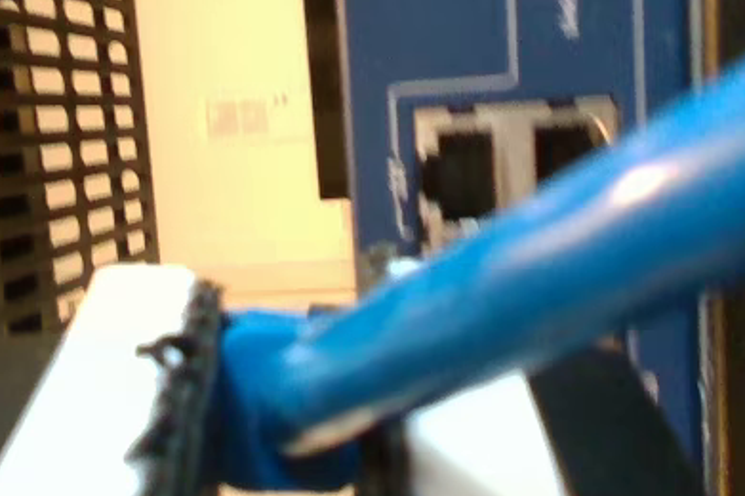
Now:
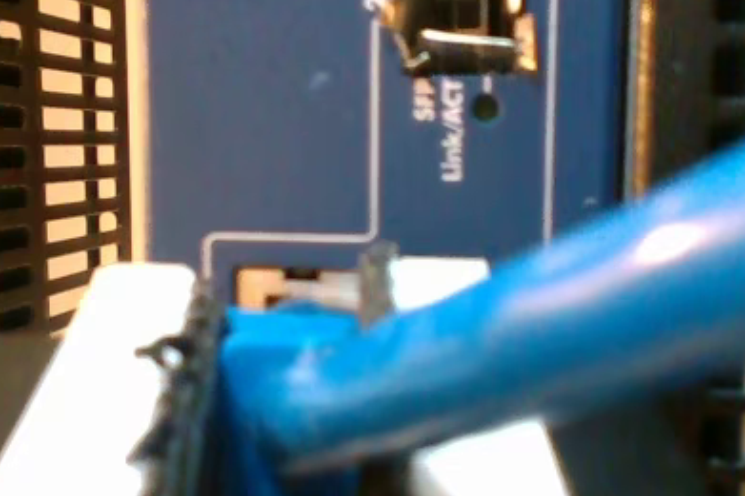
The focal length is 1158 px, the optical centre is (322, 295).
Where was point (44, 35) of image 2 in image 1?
[69, 3]
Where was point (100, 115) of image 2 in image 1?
[114, 78]
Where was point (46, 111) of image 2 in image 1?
[76, 75]
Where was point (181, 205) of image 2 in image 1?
[370, 65]
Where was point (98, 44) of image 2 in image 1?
[108, 11]
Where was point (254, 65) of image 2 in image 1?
out of view
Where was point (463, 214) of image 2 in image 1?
[577, 54]
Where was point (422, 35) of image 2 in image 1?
out of view
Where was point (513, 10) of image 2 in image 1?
out of view
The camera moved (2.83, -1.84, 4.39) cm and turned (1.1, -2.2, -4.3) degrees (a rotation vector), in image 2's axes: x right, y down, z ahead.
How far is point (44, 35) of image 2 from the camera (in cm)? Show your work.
Match in image 1: (69, 3)
Lens distortion: small
With the camera's turn undone = (69, 3) rotated by (-1.1, 2.2, 4.3) degrees = (138, 12)
Disparity in x = 138 - 44 = 94 px
Pixels from centre = 138 - 322 = -184 px
Depth = (focal length * move right - pixels from centre * move ahead) / disparity = (1158 * 2.83 - (-184) * 4.39) / 94 = (3277.14 - (-807.76)) / 94 = 4084.9 / 94 = 43.5 cm
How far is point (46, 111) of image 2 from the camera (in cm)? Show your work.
Match in image 1: (76, 75)
Lens distortion: small
With the camera's turn undone = (76, 75) rotated by (-1.1, 2.2, 4.3) degrees = (139, 83)
Disparity in x = 139 - 46 = 93 px
Pixels from centre = 139 - 322 = -183 px
Depth = (focal length * move right - pixels from centre * move ahead) / disparity = (1158 * 2.83 - (-183) * 4.39) / 93 = (3277.14 - (-803.37)) / 93 = 4080.51 / 93 = 43.9 cm
